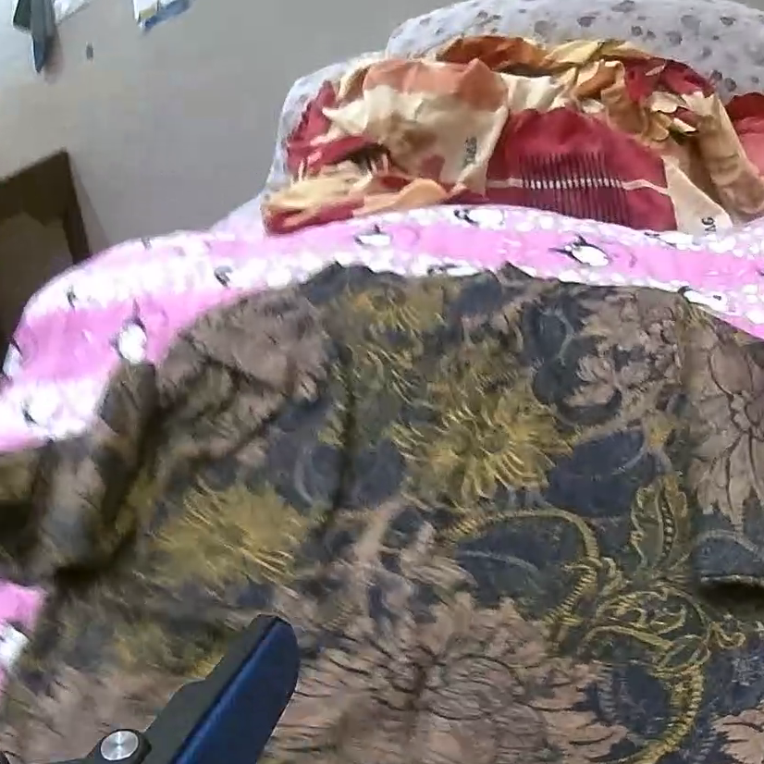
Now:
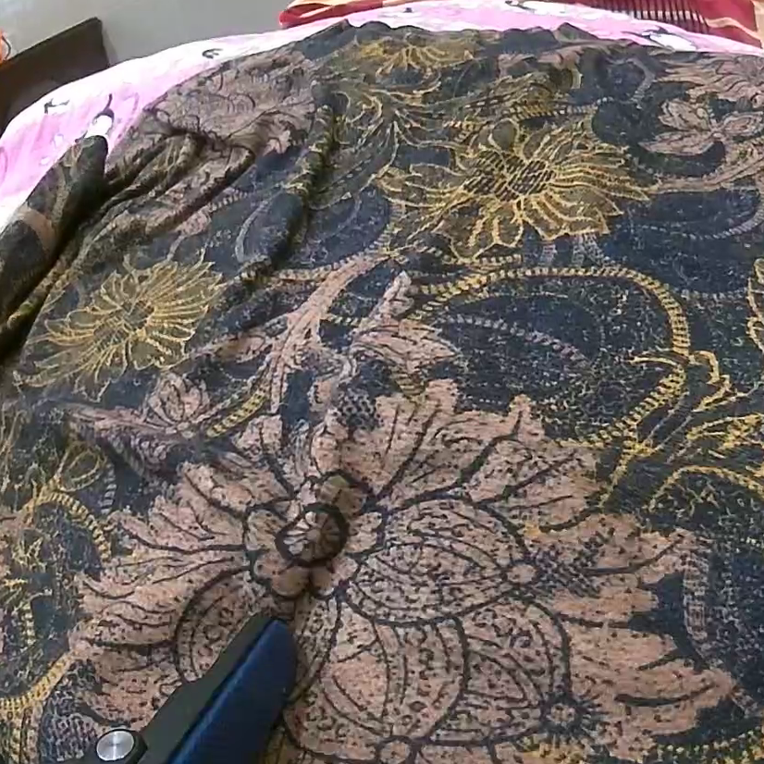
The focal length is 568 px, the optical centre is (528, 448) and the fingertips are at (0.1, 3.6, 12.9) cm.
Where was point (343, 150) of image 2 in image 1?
[359, 403]
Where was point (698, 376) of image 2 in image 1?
[603, 573]
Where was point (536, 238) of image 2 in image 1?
[504, 489]
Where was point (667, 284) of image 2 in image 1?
[582, 516]
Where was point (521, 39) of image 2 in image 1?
[474, 292]
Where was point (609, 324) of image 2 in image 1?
[550, 546]
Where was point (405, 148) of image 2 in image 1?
[405, 406]
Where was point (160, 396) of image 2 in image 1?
[282, 602]
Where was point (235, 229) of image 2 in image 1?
[292, 468]
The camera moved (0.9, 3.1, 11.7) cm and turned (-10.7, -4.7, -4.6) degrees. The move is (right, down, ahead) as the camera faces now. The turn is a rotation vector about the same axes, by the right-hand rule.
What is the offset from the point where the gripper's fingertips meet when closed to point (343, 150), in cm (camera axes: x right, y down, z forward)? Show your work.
In image 1: (359, 403)
Lens distortion: too large to triangulate
Depth by eye ≈ 20.7 cm
Right of the camera ≈ -7.8 cm
Down from the camera ≈ -12.6 cm
From the fingertips = (right, down, depth) - fingertips = (-7.8, -12.6, 20.7) - (0.1, 3.6, 12.9) = (-7.9, -16.2, 7.8) cm
Between the fingers? no
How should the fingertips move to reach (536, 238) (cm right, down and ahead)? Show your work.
In image 1: (504, 489)
Lens distortion: too large to triangulate
Depth by eye ≈ 16.4 cm
Right of the camera ≈ 0.3 cm
Down from the camera ≈ -6.4 cm
From the fingertips = (right, down, depth) - fingertips = (0.3, -6.4, 16.4) - (0.1, 3.6, 12.9) = (0.2, -10.0, 3.5) cm
Between the fingers? no
